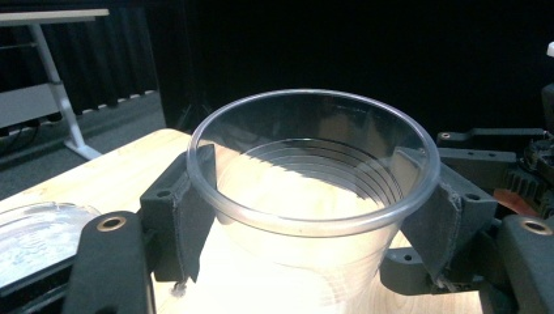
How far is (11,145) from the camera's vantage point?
1.596 metres

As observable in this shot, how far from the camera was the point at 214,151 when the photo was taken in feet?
0.310

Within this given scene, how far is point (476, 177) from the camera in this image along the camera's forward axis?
166 mm

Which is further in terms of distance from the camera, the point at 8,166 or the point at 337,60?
the point at 8,166

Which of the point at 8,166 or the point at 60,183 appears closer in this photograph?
the point at 60,183

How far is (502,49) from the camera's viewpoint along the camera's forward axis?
0.668 metres

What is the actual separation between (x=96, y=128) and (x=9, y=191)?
0.635 m

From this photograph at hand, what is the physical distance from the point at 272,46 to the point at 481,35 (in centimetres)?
62.7

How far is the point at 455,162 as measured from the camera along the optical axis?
168 mm

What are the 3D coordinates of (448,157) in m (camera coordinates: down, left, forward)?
(0.000, -0.103, 0.169)

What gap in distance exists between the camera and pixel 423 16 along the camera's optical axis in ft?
2.386

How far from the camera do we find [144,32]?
2168 mm

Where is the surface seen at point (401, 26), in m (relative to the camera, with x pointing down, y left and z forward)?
(-0.353, -0.338, 0.764)

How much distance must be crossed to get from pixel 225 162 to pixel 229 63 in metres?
1.180

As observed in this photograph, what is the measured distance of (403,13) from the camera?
0.750 metres

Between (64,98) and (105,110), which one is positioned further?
(105,110)

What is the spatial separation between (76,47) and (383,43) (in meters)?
1.956
